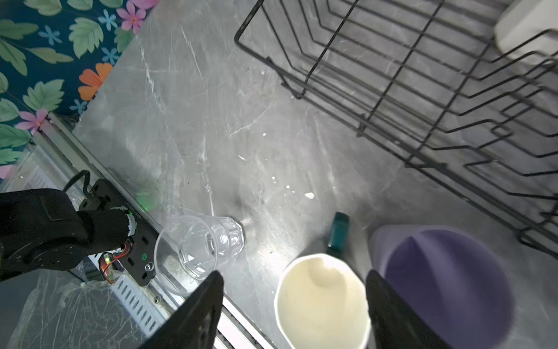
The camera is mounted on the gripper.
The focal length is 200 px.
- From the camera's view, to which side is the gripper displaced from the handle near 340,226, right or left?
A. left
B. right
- A
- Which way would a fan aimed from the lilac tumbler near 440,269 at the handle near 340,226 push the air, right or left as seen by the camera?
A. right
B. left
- B
